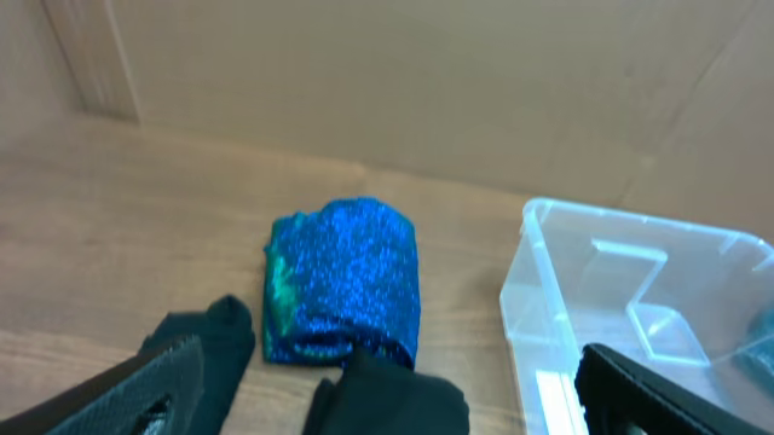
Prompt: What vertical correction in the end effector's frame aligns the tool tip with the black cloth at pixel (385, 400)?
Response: Down: 202 millimetres.

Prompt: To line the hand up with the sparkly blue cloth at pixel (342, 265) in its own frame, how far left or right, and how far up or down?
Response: Left: 45 millimetres / down: 144 millimetres.

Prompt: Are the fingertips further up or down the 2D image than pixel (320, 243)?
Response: Down.

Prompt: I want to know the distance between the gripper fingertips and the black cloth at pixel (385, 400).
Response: 252 millimetres.

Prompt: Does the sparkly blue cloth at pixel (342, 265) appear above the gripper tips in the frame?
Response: Yes.

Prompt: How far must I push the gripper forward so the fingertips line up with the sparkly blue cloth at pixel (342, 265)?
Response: 263 millimetres.

